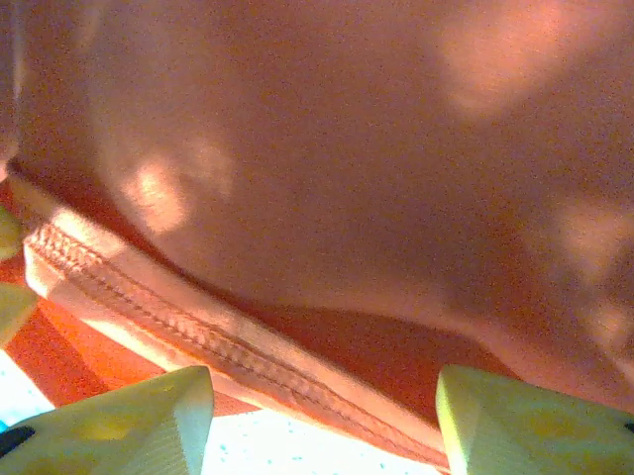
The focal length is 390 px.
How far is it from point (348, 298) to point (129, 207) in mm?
64

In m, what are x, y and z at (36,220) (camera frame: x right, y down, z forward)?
(-0.081, -0.006, 0.111)

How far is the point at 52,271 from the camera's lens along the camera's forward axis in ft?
0.35

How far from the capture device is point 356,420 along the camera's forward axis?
10.3cm

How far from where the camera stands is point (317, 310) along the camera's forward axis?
10.4 centimetres

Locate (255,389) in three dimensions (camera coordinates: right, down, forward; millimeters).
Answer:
(-17, 39, 103)

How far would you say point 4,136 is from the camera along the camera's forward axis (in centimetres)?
10.9

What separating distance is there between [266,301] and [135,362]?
5.6 centimetres

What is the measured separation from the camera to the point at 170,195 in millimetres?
102

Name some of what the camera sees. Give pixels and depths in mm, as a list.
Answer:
- hem [149,297]: 106 mm

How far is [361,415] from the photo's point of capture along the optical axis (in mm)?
102

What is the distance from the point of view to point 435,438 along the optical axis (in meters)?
0.10

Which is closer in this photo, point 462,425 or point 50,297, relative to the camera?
point 462,425

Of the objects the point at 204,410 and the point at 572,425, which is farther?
the point at 204,410

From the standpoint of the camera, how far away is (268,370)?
10.3 cm

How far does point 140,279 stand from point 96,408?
4.1cm

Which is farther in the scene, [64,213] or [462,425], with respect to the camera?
[64,213]
